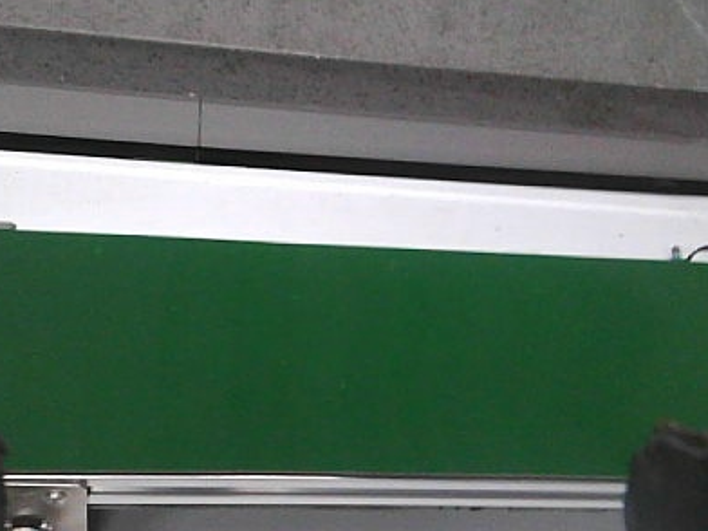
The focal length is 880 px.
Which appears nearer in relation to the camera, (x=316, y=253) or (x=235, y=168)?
(x=316, y=253)

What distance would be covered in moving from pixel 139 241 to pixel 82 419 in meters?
0.118

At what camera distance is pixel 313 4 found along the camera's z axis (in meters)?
0.636

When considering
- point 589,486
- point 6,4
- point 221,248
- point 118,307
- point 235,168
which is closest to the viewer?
point 589,486

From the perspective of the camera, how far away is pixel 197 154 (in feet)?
2.100

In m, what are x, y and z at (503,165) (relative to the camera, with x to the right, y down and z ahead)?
(0.110, -0.074, 0.662)

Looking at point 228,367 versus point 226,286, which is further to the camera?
point 226,286

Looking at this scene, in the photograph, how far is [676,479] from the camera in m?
0.097

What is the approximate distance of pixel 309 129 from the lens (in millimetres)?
630

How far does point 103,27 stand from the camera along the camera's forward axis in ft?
1.852

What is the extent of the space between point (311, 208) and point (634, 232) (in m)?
0.236

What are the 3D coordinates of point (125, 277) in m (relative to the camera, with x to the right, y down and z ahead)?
(-0.115, 0.006, 0.441)

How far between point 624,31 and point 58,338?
481 millimetres

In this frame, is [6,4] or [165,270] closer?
[165,270]

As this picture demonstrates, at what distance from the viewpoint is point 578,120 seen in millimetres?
635

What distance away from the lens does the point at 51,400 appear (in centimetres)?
37.9

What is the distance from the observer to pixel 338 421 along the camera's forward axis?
0.395m

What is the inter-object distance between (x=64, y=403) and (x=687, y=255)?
17.77 inches

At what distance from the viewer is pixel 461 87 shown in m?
0.608

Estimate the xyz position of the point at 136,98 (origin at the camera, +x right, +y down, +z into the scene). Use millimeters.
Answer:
(-148, -113, 600)

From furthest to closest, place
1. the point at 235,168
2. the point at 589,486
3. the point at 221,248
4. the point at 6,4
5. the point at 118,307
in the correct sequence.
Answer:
the point at 235,168 → the point at 6,4 → the point at 221,248 → the point at 118,307 → the point at 589,486

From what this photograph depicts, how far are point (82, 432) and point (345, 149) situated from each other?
33.3 cm

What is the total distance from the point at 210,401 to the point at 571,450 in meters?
0.164
